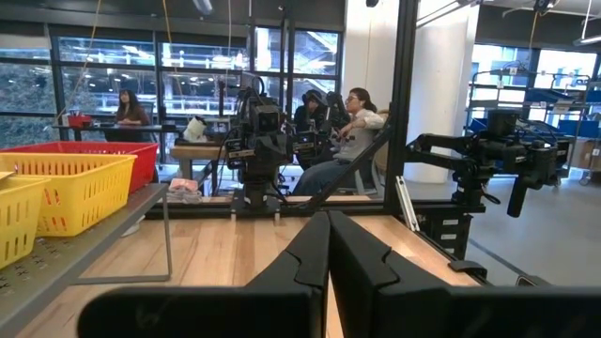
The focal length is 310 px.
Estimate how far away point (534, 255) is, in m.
2.519
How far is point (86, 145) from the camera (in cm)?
44.6
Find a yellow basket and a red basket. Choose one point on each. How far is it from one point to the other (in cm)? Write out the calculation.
Yellow basket: pixel (22, 189), depth ~ 20.5 cm
Red basket: pixel (80, 145), depth ~ 44.5 cm
Difference across the image ~ 14.7 cm
Depth difference = 44.5 - 20.5 = 24.0 cm
Straight-line distance = sqrt(difference across the image**2 + depth difference**2) = sqrt(14.7**2 + 24.0**2) = 28.1 cm
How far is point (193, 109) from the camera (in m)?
4.017
